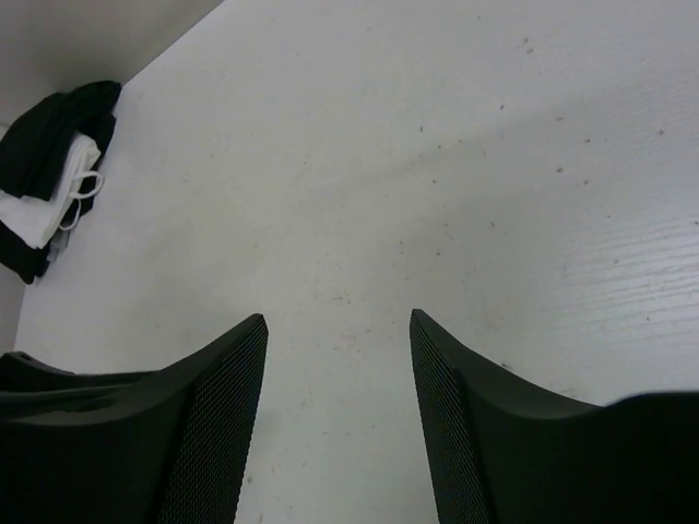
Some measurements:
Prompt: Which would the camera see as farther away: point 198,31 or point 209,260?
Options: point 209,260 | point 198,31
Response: point 198,31

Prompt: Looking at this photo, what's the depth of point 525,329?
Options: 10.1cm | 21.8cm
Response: 21.8cm

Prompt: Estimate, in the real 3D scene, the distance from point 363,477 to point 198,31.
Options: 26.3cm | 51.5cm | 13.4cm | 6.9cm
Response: 51.5cm

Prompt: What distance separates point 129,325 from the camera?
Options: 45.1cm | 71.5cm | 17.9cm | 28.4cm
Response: 45.1cm

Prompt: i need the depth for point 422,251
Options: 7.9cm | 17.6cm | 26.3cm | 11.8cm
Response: 26.3cm

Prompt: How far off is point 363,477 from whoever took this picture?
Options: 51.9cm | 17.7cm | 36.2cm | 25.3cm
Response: 25.3cm

